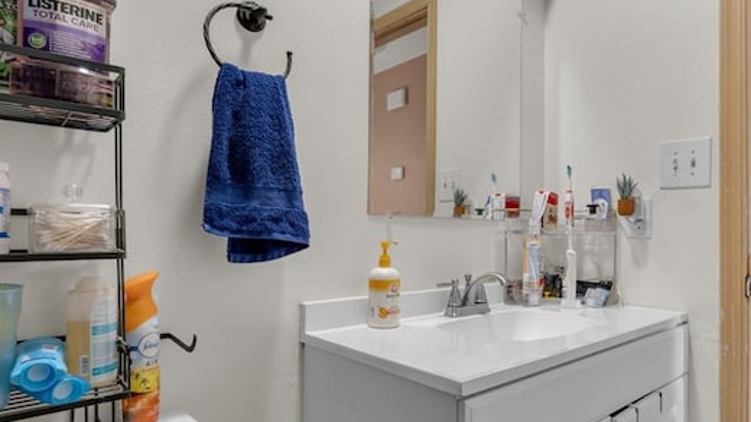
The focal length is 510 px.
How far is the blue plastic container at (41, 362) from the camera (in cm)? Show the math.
Opposite edges: (37, 337), (37, 393)
Real size ≈ 7.0 cm
Size in pixels = 393 - 337 = 56 px
Distance = focal length * real size / size in pixels = 510 * 7.0 / 56 = 63.8 cm
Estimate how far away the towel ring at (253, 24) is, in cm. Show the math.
Opposite edges: (207, 50), (291, 51)
Real size ≈ 16.9 cm
Size in pixels = sqrt((291 - 207)^2 + (51 - 50)^2) = 84 px
Distance = focal length * real size / size in pixels = 510 * 16.9 / 84 = 102.6 cm
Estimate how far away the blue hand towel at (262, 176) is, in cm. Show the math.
Opposite edges: (230, 63), (260, 262)
Real size ≈ 37.0 cm
Size in pixels = sqrt((260 - 230)^2 + (262 - 63)^2) = 201 px
Distance = focal length * real size / size in pixels = 510 * 37.0 / 201 = 93.9 cm
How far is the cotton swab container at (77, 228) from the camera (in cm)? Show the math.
Opposite edges: (29, 228), (115, 227)
Real size ≈ 11.8 cm
Size in pixels = sqrt((115 - 29)^2 + (228 - 227)^2) = 86 px
Distance = focal length * real size / size in pixels = 510 * 11.8 / 86 = 70.0 cm
